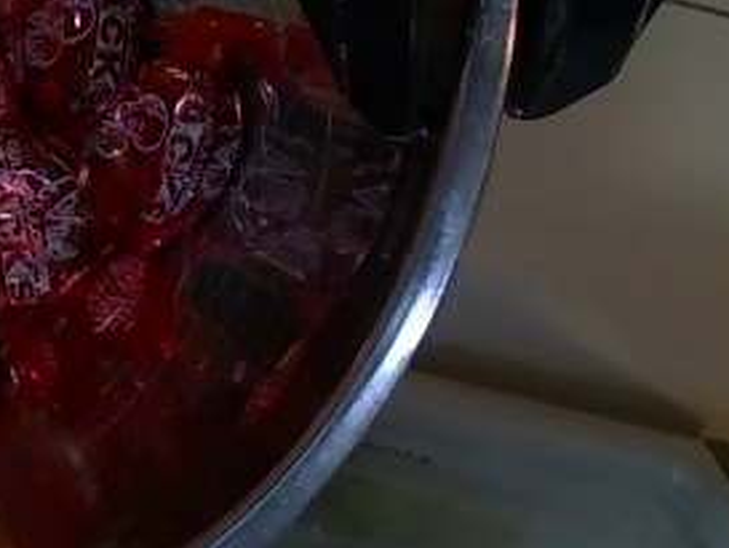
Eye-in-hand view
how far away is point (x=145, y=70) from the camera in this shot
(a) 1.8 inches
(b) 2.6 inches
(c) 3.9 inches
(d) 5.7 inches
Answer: (d) 5.7 inches
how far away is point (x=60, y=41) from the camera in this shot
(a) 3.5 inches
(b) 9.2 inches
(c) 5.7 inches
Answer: (c) 5.7 inches
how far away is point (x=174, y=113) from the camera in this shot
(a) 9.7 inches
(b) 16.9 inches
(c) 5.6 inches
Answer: (c) 5.6 inches
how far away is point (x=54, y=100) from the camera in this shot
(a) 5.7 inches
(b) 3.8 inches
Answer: (a) 5.7 inches
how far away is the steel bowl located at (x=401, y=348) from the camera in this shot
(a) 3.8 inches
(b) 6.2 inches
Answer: (a) 3.8 inches
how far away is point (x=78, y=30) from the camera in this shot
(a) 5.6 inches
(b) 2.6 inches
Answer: (a) 5.6 inches
